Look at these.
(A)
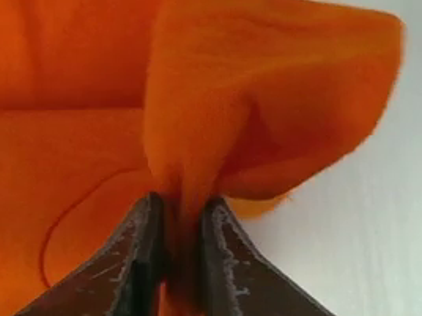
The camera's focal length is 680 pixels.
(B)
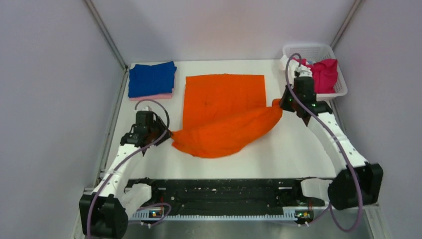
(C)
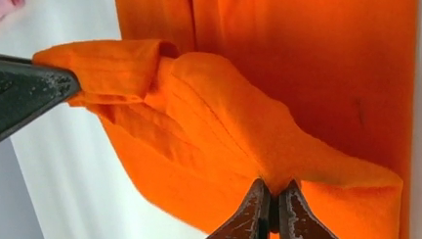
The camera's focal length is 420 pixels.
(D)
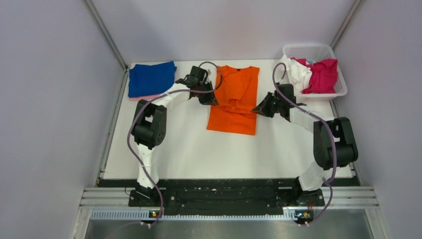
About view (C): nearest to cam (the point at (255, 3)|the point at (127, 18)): the point at (255, 3)
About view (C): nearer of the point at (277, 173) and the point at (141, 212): the point at (277, 173)
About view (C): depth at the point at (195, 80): 19.0cm
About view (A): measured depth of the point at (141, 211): 13.1cm
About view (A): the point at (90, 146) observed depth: 30.3cm
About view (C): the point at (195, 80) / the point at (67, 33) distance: 27.8cm
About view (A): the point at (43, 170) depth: 30.3cm
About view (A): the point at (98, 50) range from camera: 33.6cm
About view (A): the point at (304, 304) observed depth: 9.0cm
